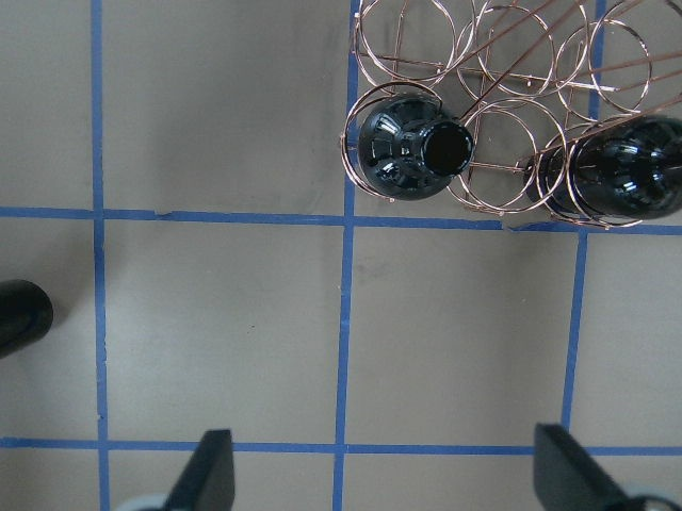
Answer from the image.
Check: the spot at (442, 256) nearer than 70cm to camera?
Yes

depth of the basket at pixel (502, 63)
Measure in cm. Roughly is fine.
48cm

Tell me the distance from the viewpoint to the spot at (66, 93). Measure in cm. Roughly is fine.
47cm

i need the depth for the spot at (614, 77)
Measure in cm. Roughly is fine.
48cm

